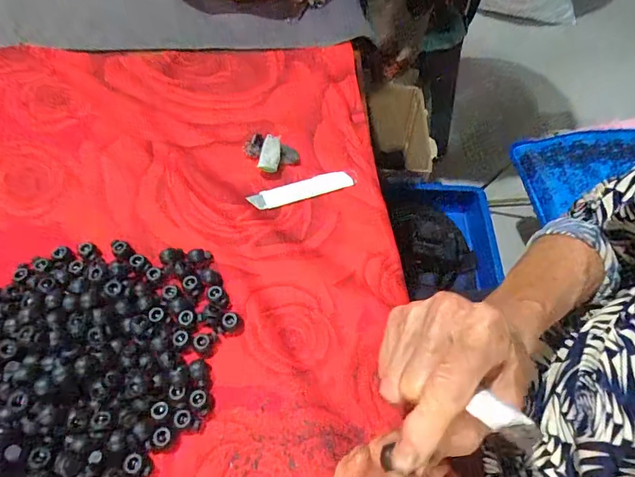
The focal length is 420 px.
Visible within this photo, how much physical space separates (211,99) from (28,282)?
257 mm

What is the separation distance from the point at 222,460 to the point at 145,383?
7.6 centimetres

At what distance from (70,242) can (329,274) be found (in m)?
0.23

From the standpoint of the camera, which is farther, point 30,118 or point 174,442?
point 30,118

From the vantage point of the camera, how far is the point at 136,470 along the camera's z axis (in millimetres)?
273

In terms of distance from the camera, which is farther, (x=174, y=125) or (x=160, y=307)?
(x=174, y=125)

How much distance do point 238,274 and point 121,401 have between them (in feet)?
0.41

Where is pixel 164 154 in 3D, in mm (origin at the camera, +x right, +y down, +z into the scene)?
(-153, -84, 415)

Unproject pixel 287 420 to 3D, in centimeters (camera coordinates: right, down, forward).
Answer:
(-2.1, 12.7, 29.1)

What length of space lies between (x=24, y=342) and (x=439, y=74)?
868 mm

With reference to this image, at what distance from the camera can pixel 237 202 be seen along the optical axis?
0.39m

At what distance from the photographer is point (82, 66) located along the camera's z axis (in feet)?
1.54

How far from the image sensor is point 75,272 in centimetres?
33.9

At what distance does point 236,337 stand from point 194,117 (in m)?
0.26

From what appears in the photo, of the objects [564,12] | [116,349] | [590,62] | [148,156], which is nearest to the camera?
[116,349]

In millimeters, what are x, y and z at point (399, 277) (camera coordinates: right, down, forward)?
(71, 34, 364)

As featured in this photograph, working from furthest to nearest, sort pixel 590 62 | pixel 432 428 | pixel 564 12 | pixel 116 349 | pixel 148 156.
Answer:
pixel 590 62 > pixel 564 12 > pixel 148 156 > pixel 116 349 > pixel 432 428

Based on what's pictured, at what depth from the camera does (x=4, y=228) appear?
37.3 centimetres

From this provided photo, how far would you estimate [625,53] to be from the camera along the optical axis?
1.43 meters

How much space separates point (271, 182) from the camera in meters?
0.40

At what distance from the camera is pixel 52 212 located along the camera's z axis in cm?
38.1

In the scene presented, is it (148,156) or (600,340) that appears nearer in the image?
(600,340)

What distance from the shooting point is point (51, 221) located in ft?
1.24
